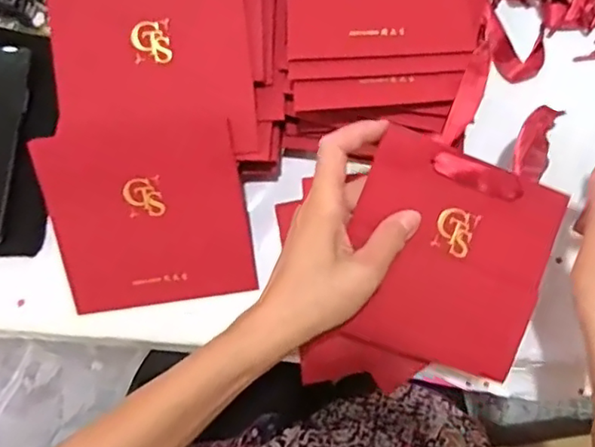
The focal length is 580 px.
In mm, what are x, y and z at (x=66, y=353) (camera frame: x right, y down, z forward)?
(-462, 260, 1337)

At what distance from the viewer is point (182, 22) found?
0.439m

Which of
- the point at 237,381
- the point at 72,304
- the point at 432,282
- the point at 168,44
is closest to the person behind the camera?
the point at 237,381

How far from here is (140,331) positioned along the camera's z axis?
0.490m

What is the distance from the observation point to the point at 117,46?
17.33 inches

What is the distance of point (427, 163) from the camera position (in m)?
0.379

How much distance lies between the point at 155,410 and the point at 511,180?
0.844ft

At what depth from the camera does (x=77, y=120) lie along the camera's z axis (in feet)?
1.474

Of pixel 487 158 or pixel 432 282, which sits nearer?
pixel 432 282

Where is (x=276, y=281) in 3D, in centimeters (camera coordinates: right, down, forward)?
(-1.0, 3.4, 36.2)

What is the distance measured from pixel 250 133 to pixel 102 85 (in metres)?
0.111

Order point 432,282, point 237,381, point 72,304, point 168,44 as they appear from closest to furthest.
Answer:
point 237,381
point 432,282
point 168,44
point 72,304

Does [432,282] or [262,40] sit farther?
[262,40]

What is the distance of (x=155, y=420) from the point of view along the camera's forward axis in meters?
0.353

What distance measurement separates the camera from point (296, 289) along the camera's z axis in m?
0.351

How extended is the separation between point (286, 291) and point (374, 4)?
234 millimetres

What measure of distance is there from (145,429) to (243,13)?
11.18 inches

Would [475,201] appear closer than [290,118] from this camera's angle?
Yes

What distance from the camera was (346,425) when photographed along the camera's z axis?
1.855 ft

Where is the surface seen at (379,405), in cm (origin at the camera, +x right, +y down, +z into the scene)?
(8.3, 17.4, 57.6)

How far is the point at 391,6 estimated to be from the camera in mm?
434

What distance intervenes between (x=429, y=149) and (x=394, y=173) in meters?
0.028

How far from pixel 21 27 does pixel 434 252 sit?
426 millimetres
